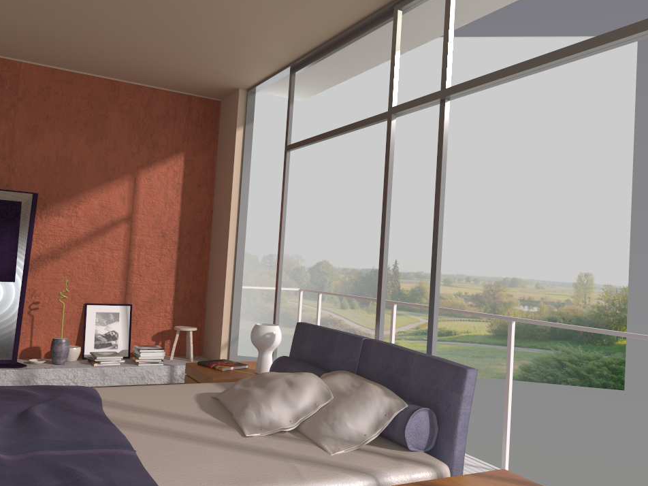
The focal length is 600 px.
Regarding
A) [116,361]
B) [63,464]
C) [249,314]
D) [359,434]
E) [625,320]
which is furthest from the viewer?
[249,314]

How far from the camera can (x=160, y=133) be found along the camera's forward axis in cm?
653

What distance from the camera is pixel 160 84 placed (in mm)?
6392

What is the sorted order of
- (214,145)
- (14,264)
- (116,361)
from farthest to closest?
(214,145), (116,361), (14,264)

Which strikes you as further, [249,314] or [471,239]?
[249,314]

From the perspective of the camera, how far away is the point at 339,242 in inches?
915

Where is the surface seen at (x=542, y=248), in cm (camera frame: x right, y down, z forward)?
(795, 19, 2183)

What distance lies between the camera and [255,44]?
505 centimetres

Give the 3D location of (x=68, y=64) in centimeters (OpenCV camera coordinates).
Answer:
(-250, -175, 593)

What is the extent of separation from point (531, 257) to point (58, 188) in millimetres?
18878

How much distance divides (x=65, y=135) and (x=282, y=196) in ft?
7.80

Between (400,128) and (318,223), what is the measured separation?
15.9ft

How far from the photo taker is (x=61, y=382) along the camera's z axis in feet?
18.1

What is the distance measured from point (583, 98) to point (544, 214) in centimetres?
448

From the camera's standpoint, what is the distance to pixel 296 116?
23.8 meters

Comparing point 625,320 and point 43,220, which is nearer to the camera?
point 43,220

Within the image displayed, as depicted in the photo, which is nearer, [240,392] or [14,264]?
[240,392]

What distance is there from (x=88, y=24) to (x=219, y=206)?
2.35 metres

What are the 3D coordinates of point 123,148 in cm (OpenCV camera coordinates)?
(-210, -100, 635)

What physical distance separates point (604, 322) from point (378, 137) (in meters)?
10.6

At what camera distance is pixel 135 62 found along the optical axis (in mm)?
5724

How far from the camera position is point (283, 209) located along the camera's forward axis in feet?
18.0

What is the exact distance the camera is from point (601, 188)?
70.8ft
